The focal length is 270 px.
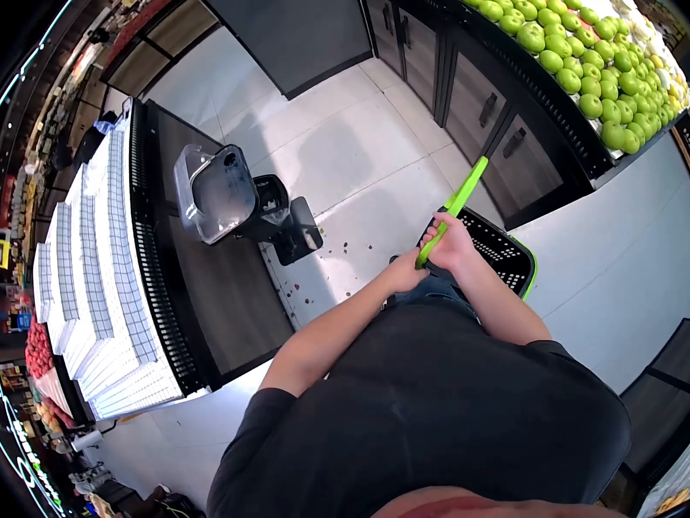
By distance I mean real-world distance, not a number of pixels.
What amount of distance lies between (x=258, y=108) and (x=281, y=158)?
538 millimetres

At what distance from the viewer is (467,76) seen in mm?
814

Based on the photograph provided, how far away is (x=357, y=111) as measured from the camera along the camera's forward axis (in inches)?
63.44

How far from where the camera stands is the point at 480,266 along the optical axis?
44.7 centimetres

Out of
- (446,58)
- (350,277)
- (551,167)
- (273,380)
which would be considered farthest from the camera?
(350,277)

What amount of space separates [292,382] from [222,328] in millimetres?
812

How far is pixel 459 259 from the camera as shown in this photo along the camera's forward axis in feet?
1.563

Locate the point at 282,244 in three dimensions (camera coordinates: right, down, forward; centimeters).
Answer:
(-39.6, -9.2, 163.4)

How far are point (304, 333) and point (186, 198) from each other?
0.638 meters

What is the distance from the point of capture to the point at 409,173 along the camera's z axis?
1506 mm

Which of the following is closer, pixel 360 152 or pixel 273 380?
pixel 273 380

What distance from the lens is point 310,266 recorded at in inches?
63.28

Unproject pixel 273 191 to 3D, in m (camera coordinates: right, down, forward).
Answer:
(-0.325, -0.305, 1.137)

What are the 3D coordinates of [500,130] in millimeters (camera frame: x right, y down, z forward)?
(633, -542, 863)

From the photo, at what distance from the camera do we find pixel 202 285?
3.331 feet

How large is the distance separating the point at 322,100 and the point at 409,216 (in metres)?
1.068

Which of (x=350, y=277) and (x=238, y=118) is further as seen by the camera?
(x=238, y=118)

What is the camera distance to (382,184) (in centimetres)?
156.8

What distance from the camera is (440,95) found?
3.819 feet

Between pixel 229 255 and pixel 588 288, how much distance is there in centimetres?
281.7

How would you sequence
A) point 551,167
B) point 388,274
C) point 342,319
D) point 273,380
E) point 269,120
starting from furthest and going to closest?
point 269,120 > point 551,167 > point 388,274 > point 342,319 > point 273,380

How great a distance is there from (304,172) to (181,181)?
3.434ft
